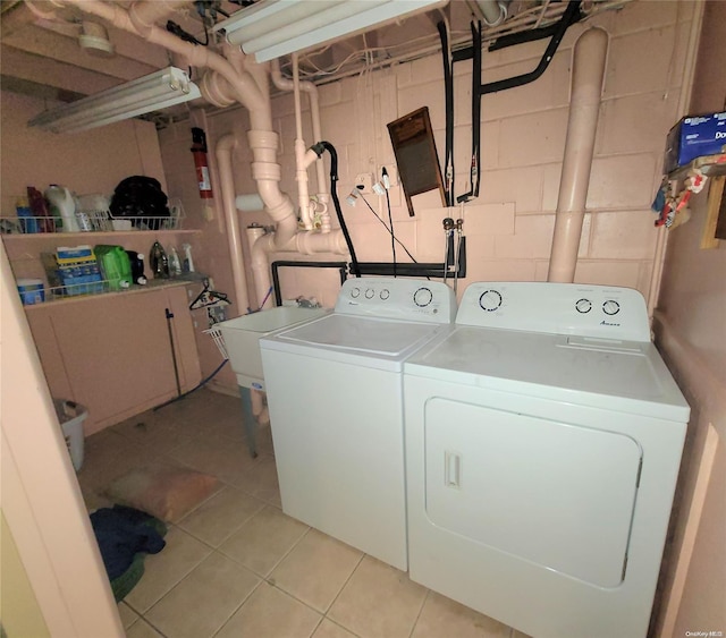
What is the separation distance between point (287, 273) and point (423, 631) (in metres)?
2.14

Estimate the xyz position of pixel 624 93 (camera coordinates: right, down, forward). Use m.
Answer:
(1.07, -0.93, 1.41)

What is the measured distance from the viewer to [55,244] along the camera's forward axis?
2.44 m

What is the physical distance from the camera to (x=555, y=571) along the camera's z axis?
111 centimetres

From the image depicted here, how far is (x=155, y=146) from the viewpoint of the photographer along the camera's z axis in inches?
115

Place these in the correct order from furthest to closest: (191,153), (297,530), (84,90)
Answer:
(191,153), (84,90), (297,530)

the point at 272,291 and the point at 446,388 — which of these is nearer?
the point at 446,388

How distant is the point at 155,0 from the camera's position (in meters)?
1.17

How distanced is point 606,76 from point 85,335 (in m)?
3.52

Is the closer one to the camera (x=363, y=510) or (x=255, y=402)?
(x=363, y=510)

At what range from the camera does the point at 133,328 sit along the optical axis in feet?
9.42

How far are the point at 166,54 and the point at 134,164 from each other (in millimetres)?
1149

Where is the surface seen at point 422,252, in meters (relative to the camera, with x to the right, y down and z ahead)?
(0.35, -0.39, 1.99)

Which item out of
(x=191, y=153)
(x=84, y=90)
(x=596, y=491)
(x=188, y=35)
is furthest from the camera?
(x=191, y=153)

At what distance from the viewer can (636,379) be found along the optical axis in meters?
1.02

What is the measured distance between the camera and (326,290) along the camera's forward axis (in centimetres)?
241

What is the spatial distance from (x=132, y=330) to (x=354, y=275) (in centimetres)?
203

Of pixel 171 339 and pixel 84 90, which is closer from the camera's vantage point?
pixel 84 90

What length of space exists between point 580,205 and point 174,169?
10.0ft

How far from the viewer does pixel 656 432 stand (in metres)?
0.89

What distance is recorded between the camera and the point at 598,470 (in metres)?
0.98

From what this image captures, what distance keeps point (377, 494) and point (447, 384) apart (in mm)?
620

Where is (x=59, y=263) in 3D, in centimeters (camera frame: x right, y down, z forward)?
(-206, -38, 232)
